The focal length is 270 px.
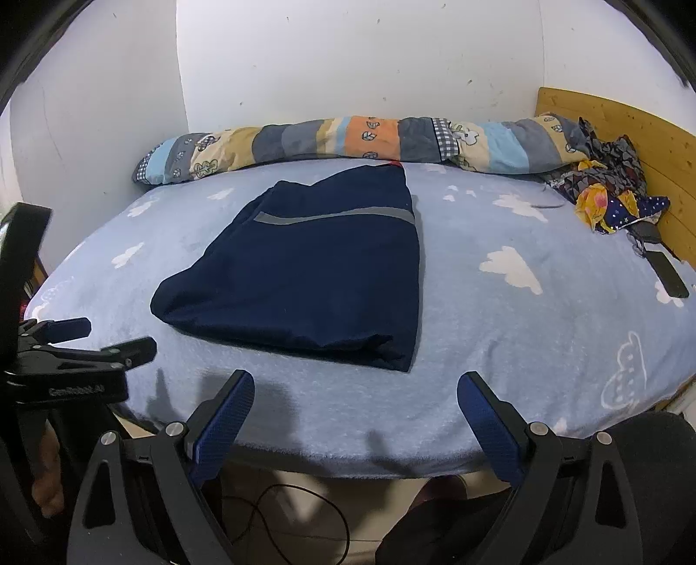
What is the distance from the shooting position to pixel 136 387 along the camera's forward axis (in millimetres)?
212

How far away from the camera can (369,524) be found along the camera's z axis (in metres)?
0.35

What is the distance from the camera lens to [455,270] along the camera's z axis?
307mm

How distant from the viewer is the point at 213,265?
26.7cm

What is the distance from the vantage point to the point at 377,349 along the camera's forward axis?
0.21 metres

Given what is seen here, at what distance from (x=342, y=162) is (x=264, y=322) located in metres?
0.65

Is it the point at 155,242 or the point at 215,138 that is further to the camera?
the point at 215,138

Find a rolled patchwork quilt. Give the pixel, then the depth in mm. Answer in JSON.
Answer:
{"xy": [369, 139], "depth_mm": 683}

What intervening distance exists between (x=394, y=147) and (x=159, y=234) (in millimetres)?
649

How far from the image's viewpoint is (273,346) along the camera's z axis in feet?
0.81

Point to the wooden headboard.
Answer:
(630,126)

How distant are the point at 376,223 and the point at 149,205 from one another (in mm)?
796

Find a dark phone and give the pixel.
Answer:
(672, 278)

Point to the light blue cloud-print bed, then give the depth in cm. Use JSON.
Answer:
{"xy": [500, 339], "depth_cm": 23.3}

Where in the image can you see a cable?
(267, 529)

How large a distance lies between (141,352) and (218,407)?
103mm

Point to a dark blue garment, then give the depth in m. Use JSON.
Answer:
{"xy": [312, 274], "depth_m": 0.257}

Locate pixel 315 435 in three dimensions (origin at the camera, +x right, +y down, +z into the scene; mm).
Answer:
(-31, 112, 197)

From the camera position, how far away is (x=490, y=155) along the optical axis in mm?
617

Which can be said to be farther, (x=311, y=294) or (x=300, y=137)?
(x=300, y=137)

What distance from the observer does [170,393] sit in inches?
8.33

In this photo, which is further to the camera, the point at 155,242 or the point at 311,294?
the point at 155,242

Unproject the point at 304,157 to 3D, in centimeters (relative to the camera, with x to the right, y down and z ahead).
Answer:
(-15.5, -44.1, 75.3)
